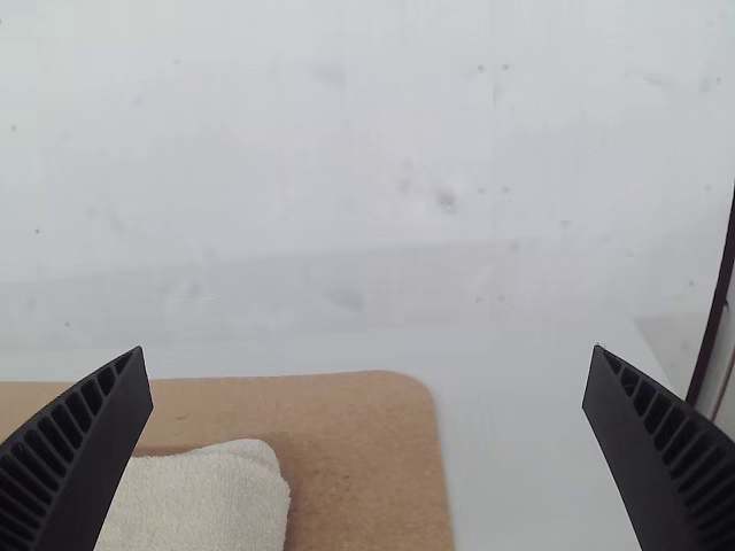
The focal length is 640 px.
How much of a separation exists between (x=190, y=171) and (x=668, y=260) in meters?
0.646

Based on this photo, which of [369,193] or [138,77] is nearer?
[138,77]

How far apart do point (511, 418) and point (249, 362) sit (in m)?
0.205

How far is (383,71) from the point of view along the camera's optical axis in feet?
2.154

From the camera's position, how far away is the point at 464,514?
0.344 m

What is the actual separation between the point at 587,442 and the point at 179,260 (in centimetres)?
56.3

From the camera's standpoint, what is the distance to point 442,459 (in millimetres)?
383

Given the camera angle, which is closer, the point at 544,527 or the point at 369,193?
the point at 544,527

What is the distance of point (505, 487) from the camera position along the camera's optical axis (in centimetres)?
36.0

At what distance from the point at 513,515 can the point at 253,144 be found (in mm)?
512

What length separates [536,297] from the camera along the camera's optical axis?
82.2 cm

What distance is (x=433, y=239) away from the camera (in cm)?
77.0

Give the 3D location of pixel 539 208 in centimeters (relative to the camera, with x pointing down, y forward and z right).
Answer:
(-10.0, 75.3, 20.1)

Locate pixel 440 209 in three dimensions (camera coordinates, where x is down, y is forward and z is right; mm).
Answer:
(-96, 749, 77)

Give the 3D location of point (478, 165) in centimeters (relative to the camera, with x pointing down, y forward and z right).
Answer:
(-14.5, 72.2, 12.0)

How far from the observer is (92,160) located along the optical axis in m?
0.686

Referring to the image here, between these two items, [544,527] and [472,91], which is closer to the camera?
[544,527]

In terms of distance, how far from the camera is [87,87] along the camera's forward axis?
0.635 m

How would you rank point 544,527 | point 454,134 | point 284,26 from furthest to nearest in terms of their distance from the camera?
point 454,134 → point 284,26 → point 544,527

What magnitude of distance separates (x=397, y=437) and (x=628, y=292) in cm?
55.6

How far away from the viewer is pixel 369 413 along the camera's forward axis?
1.383ft

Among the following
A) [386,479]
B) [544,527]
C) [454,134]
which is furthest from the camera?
[454,134]

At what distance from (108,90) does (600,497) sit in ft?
2.114
